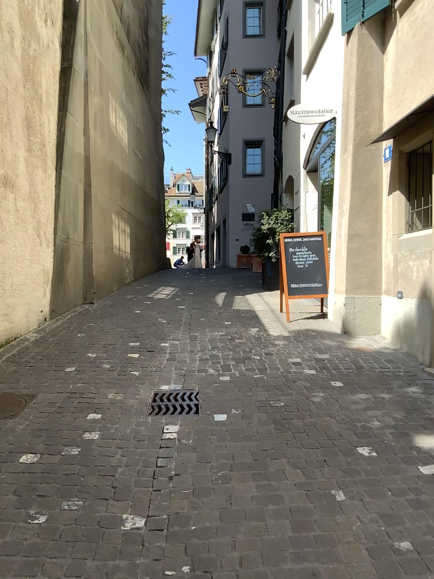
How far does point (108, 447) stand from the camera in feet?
9.47

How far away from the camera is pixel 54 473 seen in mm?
2584

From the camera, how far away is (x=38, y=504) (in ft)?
7.55

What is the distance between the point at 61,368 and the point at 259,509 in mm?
2642

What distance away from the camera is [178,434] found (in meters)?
3.09

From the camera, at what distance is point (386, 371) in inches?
167

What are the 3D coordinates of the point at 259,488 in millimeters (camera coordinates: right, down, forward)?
(215, 1025, 2463)

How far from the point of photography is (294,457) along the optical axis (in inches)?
109

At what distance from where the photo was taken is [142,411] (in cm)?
345

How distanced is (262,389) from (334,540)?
185 centimetres

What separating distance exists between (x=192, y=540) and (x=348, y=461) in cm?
105

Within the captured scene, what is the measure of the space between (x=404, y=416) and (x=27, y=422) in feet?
8.33

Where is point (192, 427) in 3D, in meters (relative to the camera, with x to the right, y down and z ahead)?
(-0.17, 0.93, 3.20)

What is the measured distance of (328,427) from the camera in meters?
3.15

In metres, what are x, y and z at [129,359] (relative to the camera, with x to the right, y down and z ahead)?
(-0.86, 0.70, 4.67)

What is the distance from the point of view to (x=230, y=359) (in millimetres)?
4684

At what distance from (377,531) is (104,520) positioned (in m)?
1.23
